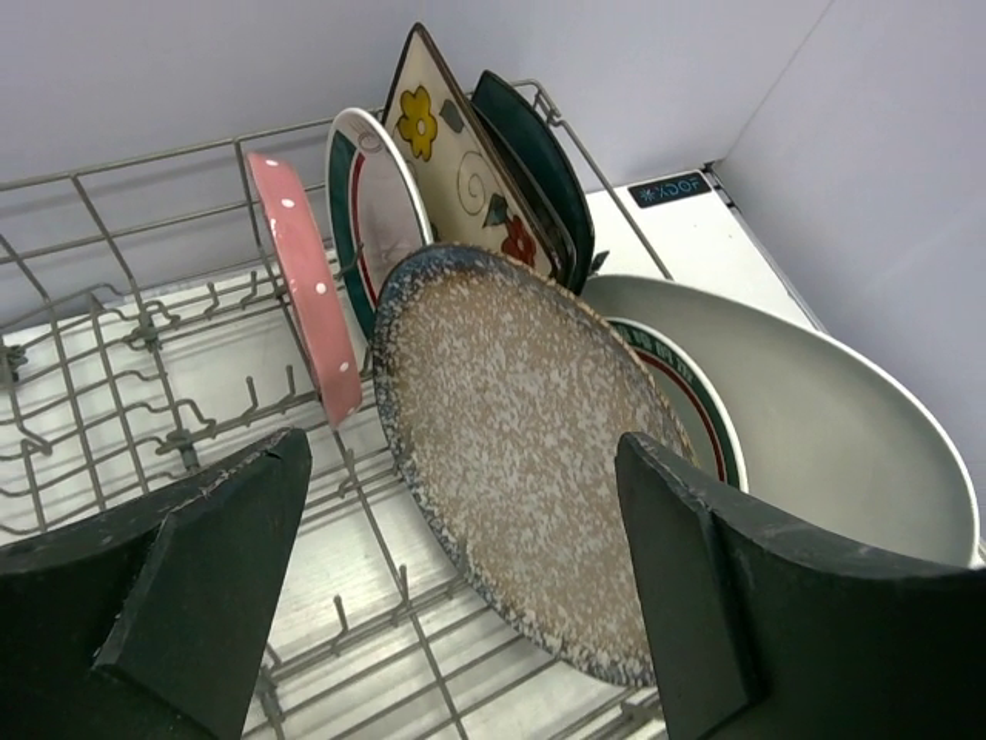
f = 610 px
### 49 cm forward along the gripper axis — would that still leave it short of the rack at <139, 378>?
no

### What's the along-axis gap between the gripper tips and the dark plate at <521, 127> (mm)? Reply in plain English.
Ignoring sideways offset, the dark plate at <521, 127> is ahead of the fingertips along the gripper's axis by 311 mm.

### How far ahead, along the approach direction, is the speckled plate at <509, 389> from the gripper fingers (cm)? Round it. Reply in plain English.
Measured along the approach axis, the fingertips are short of the speckled plate at <509, 389> by 12 cm.

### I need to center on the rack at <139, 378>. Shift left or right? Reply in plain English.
To center on the rack at <139, 378>, the arm must translate left.

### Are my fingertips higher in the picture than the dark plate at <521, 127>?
No.

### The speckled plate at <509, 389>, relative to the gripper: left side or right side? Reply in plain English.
To center on the speckled plate at <509, 389>, the arm must translate right.

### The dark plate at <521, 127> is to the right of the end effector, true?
yes

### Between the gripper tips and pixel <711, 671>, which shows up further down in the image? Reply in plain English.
In the image, pixel <711, 671> appears further down.

